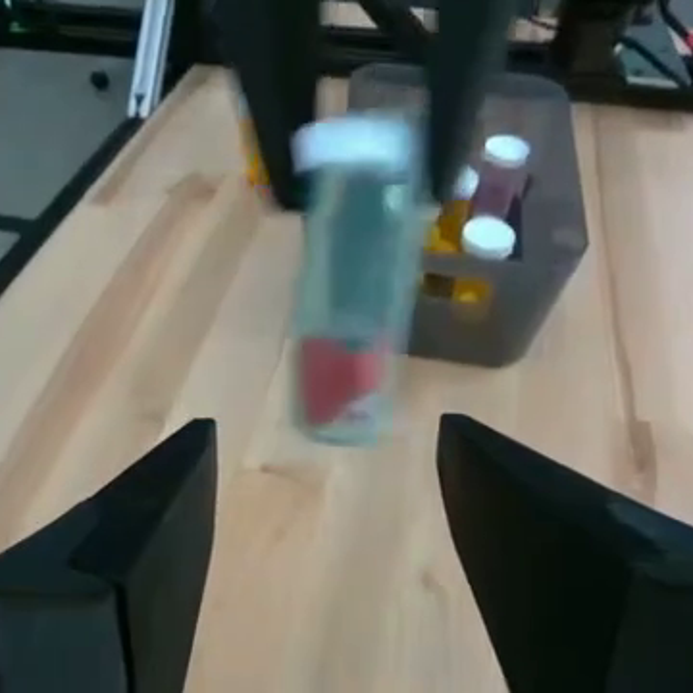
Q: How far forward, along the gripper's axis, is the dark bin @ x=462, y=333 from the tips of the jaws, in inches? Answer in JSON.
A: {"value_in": 8.7}
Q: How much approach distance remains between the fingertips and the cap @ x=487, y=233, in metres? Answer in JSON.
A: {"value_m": 0.227}
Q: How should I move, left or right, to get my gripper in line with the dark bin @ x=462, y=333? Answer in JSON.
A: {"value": "right"}
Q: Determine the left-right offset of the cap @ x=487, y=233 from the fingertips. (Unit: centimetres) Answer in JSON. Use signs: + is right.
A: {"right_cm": 9.5}
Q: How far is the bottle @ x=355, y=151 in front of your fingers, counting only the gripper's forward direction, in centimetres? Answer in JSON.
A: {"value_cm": 0.7}
